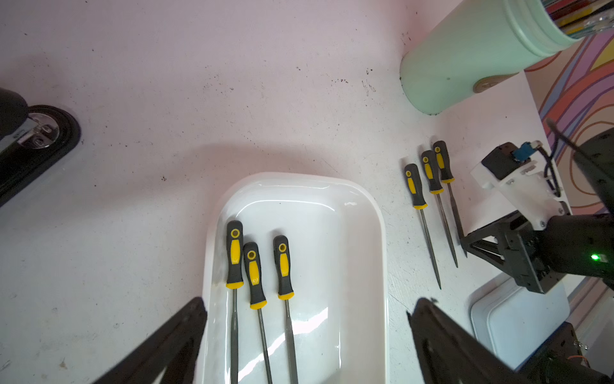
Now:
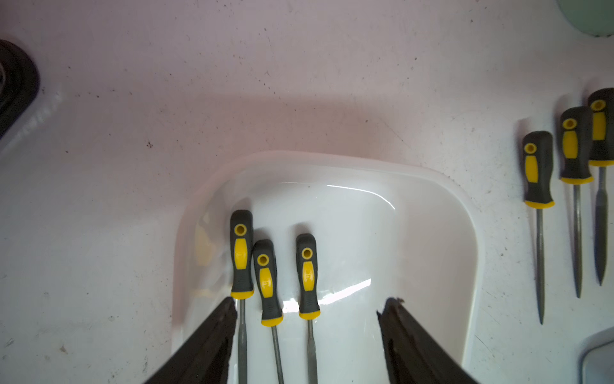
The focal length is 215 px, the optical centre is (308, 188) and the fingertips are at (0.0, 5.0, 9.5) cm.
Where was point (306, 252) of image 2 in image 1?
[282, 247]
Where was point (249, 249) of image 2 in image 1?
[241, 248]
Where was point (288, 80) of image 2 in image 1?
[263, 136]
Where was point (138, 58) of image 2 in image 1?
[159, 121]
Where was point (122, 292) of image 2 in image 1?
[129, 299]
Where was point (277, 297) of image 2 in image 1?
[262, 285]
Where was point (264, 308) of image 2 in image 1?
[252, 294]
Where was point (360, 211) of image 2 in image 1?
[315, 217]
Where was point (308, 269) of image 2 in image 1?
[283, 259]
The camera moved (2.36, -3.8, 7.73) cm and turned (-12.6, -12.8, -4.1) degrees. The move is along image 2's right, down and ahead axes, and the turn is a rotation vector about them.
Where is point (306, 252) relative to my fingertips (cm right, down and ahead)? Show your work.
Same point in image 1: (282, 247)
Lens distortion: small
Without the rotation = (282, 247) rotated by (12.6, 12.8, 4.1) degrees = (328, 198)
Disparity in y = 198 - 252 = -54 px
Pixels from centre = 198 - 188 = 10 px
Depth = (focal length * move down - pixels from centre * move ahead) / disparity = (215 * (-3.8) - 10 * 7.73) / (-54) = (-817 - 77.3) / (-54) = -894.3 / (-54) = 16.6 cm
Right of the camera: about -0.1 cm
Down from the camera: about 4.6 cm
From the fingertips = (right, down, depth) - fingertips = (-0.1, 4.6, 16.6) - (0.0, 5.0, 9.5) = (-0.1, -0.4, 7.1) cm
Between the fingers? no
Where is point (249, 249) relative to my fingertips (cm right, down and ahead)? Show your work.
Same point in image 1: (241, 248)
Lens distortion: small
Without the rotation = (241, 248) rotated by (12.6, 12.8, 4.1) degrees = (290, 195)
Disparity in y = 195 - 249 = -54 px
Pixels from centre = 195 - 188 = 7 px
Depth = (focal length * move down - pixels from centre * move ahead) / disparity = (215 * (-3.8) - 7 * 7.73) / (-54) = (-817 - 54.11) / (-54) = -871.11 / (-54) = 16.1 cm
Right of the camera: about -4.4 cm
Down from the camera: about 4.2 cm
From the fingertips = (right, down, depth) - fingertips = (-4.4, 4.2, 16.1) - (0.0, 5.0, 9.5) = (-4.4, -0.8, 6.6) cm
Between the fingers? no
